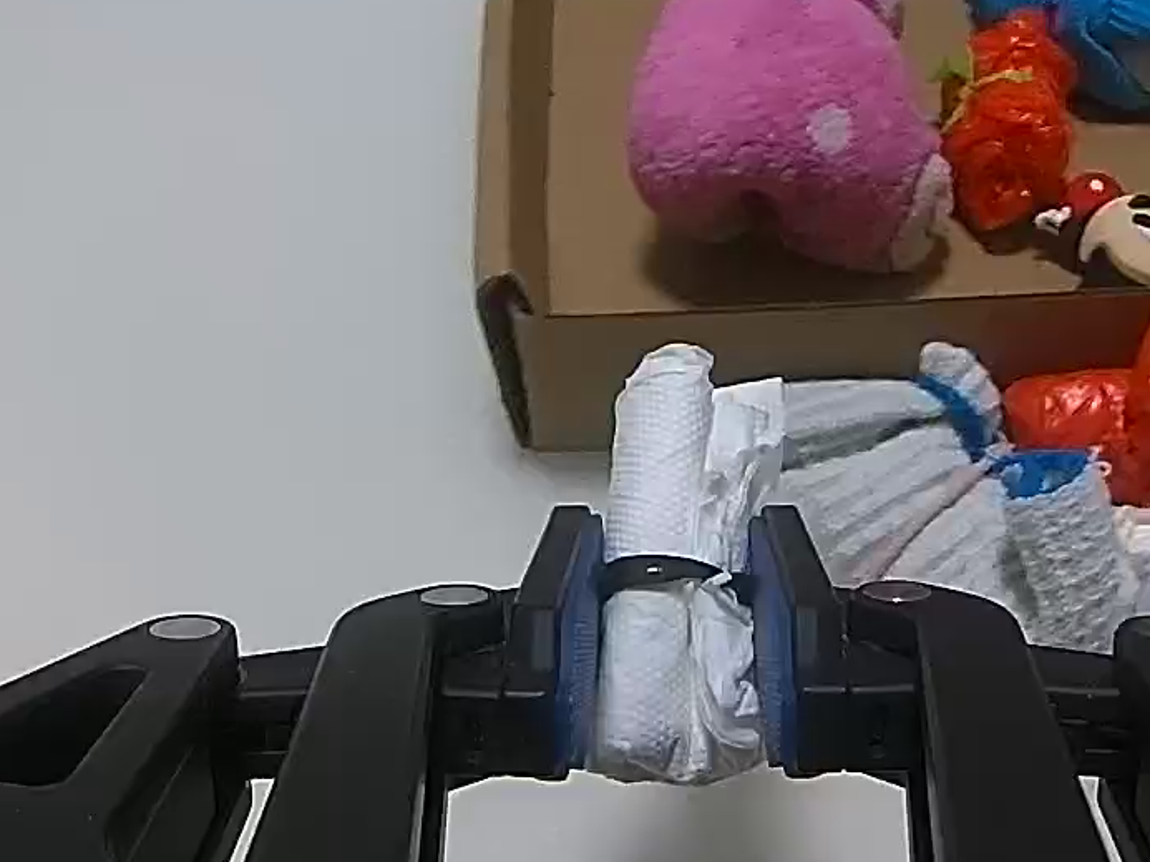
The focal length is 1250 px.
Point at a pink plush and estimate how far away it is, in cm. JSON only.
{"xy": [789, 100], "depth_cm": 28.5}
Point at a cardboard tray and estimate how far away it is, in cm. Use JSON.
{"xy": [1071, 316], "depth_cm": 26.3}
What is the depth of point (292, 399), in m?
0.30
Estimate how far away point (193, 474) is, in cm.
27.8
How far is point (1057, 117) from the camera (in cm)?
32.3
